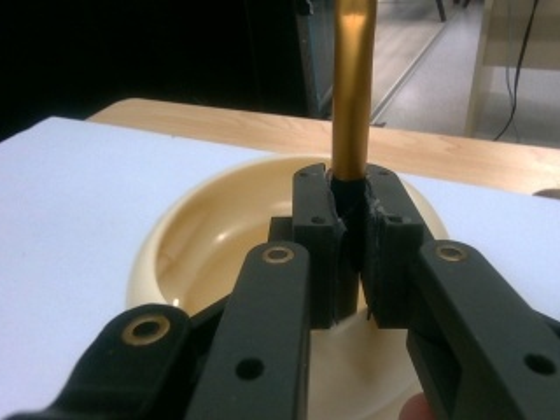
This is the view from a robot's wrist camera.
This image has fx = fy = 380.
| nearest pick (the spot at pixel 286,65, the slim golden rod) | The slim golden rod. |
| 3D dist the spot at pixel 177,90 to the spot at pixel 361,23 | 145.1 centimetres. |
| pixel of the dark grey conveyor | No dark grey conveyor in this image. |
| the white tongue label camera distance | No white tongue label visible. |
